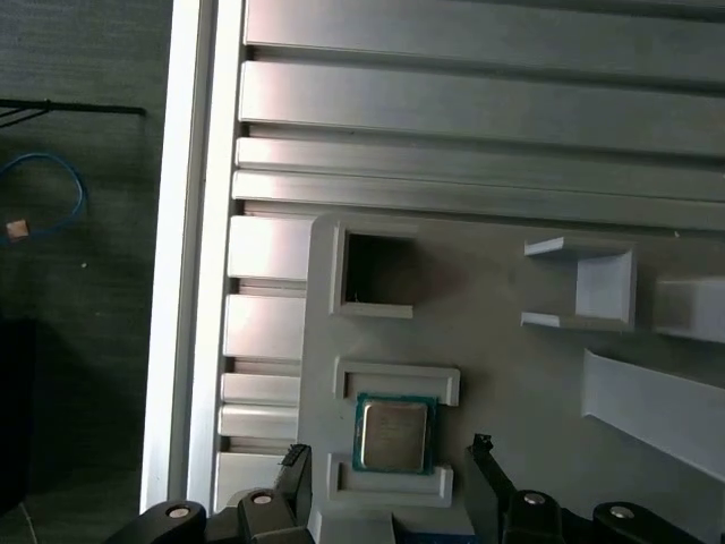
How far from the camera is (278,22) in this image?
228 millimetres

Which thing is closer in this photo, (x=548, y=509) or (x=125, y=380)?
(x=548, y=509)

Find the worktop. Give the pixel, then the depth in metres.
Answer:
(454, 115), 0.230 metres

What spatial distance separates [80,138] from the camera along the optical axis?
3.522 ft

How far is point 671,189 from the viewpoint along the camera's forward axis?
0.768 feet

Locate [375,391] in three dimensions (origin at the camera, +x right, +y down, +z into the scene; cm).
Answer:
(0.7, 5.3, 21.1)

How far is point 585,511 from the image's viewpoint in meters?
0.223

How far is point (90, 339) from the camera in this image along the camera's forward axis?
1.059m

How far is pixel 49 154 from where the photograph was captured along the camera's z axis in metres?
1.071

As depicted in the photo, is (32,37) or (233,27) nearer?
(233,27)

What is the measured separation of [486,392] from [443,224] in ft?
0.282

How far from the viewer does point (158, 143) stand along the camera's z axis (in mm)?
1076

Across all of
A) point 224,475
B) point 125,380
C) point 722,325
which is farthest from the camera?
point 125,380

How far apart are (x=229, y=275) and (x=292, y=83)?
10.3cm

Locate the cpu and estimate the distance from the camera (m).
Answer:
[393, 433], 0.206 m

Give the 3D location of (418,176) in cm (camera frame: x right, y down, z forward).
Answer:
(3.0, -5.3, 23.1)

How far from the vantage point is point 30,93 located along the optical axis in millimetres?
1076

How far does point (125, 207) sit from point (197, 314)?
99.0cm

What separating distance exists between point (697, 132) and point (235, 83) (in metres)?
0.243
